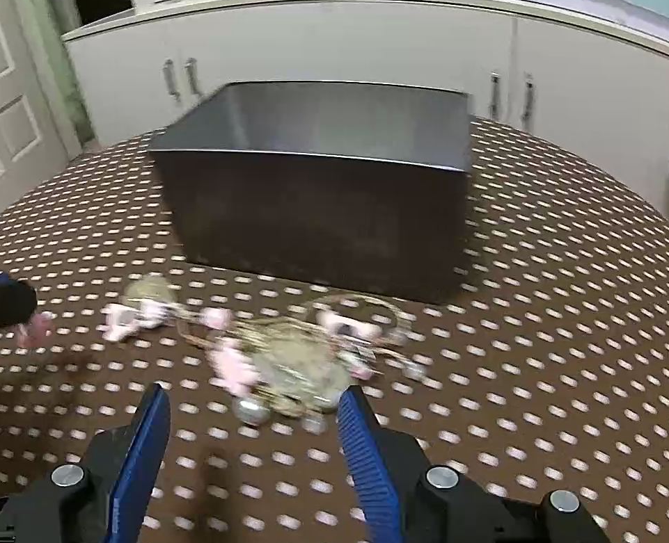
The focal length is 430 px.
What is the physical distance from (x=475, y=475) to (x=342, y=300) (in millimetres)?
97

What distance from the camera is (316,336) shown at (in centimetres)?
16.9

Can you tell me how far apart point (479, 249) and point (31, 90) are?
2.217 m

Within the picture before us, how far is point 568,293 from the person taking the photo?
193mm

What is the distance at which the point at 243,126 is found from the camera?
0.603ft

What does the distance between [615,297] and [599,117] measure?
725mm

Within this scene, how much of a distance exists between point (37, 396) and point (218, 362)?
0.088m

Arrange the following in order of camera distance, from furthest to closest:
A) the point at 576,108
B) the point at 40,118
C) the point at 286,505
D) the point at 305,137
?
the point at 40,118 > the point at 576,108 > the point at 305,137 > the point at 286,505

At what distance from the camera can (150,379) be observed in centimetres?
16.3

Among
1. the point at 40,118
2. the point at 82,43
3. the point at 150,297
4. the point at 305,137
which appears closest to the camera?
the point at 305,137

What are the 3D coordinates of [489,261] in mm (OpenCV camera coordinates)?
(80, -5, 211)

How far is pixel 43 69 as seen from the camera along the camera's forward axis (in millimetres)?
1624

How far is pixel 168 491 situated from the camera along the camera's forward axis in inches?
5.00

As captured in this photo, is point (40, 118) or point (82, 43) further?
point (40, 118)

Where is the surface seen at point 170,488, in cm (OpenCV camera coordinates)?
(-5.4, 7.6, 12.8)

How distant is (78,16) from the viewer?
5.835ft

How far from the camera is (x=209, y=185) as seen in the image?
18.0 cm

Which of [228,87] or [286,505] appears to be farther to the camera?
[228,87]

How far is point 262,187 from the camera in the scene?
173 mm

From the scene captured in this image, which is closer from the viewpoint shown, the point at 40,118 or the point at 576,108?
the point at 576,108

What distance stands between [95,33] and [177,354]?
3.679 feet

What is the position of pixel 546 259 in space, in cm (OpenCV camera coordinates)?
(11.4, -0.7, 21.1)

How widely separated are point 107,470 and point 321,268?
0.139 metres
